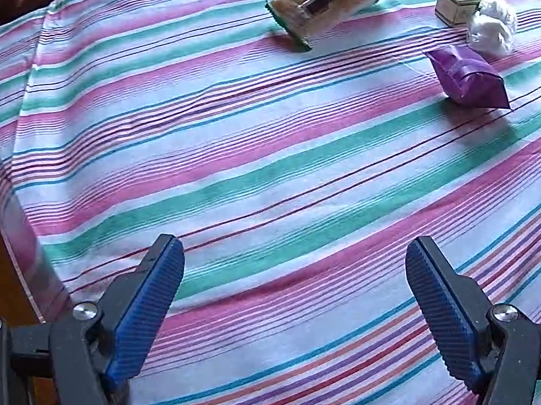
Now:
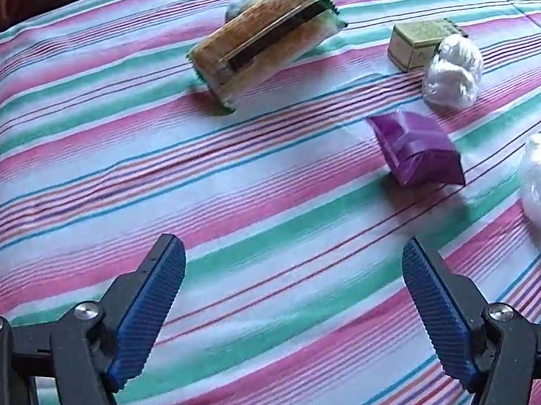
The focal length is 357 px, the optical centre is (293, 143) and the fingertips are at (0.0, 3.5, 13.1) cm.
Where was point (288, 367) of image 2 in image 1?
[375, 244]
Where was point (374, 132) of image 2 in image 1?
[432, 63]
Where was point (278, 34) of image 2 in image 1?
out of view
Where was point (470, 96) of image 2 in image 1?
[508, 46]
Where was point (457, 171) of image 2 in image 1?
[502, 97]
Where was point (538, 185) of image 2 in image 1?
out of view
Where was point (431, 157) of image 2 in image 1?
[481, 78]
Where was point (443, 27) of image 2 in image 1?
out of view
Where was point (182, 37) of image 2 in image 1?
out of view
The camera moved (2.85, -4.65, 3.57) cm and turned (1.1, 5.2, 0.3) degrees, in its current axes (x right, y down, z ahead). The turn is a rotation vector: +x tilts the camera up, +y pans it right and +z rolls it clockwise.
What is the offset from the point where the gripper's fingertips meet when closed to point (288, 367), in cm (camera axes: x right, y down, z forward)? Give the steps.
Match in image 1: (375, 244)
Lens distortion: too large to triangulate
Depth ≈ 13.6 cm
Right of the camera ≈ -0.2 cm
Down from the camera ≈ 10.0 cm
Offset = (right, down, depth) - fingertips = (-0.2, 10.0, 13.6) - (0.0, 3.5, 13.1) = (-0.2, 6.5, 0.5) cm
Between the fingers? no
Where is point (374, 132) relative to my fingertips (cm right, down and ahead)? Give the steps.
Match in image 1: (432, 63)
Lens distortion: too large to triangulate
Depth ≈ 20.9 cm
Right of the camera = (x - centre x) × depth / focal length = (374 - 293) × 20.9 / 357 = 4.7 cm
Down from the camera = (y - centre y) × depth / focal length = (132 - 143) × 20.9 / 357 = -0.6 cm
Offset = (right, down, depth) - fingertips = (4.7, -0.6, 20.9) - (0.0, 3.5, 13.1) = (4.7, -4.1, 7.8) cm
Between the fingers? no
